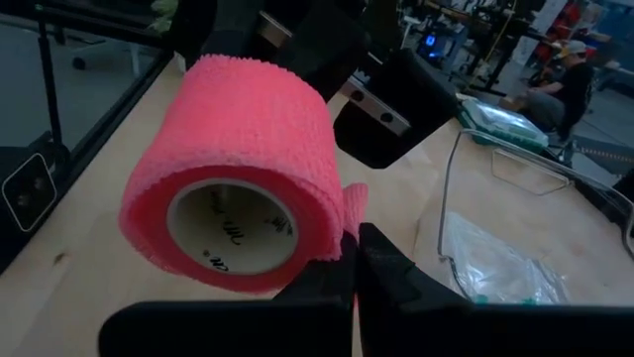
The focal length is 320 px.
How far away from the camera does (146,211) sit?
0.071m

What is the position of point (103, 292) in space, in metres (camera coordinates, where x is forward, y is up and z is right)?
(0.208, -0.072, -0.142)

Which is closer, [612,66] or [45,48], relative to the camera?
[45,48]

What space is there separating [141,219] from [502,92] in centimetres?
492.4

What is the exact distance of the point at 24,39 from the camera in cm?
200.1

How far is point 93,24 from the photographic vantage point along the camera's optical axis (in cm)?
53.1

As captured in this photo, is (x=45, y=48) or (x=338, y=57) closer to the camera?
(x=338, y=57)

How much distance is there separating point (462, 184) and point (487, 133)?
204mm

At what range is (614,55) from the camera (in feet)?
13.351

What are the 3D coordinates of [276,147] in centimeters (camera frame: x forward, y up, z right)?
(6.9, 0.7, -0.9)

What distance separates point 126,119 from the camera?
0.368 metres

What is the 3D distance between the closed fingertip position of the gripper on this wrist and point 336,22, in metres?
0.082

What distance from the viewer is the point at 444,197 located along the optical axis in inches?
16.31

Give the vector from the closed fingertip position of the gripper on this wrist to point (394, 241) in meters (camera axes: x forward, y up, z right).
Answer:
(0.218, -0.043, 0.065)

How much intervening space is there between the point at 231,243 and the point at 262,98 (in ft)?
0.127

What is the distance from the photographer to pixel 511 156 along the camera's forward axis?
0.610m

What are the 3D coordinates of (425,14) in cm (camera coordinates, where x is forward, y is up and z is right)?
(414.8, 216.0, 135.9)

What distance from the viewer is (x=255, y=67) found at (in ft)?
0.285

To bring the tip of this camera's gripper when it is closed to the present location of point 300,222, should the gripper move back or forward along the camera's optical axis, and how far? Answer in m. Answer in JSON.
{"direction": "back", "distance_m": 0.034}

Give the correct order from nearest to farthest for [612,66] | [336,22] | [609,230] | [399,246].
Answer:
[336,22], [399,246], [609,230], [612,66]

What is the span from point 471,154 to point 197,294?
504 millimetres

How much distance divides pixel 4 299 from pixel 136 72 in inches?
87.90

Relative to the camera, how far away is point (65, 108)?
1.568 m

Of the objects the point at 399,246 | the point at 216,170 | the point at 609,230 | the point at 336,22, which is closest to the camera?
the point at 216,170

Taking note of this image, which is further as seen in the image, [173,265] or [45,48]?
[45,48]

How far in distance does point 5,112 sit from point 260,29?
1.912 m

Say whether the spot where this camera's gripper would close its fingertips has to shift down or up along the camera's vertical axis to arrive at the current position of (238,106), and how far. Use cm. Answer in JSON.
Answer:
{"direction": "up", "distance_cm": 3.6}
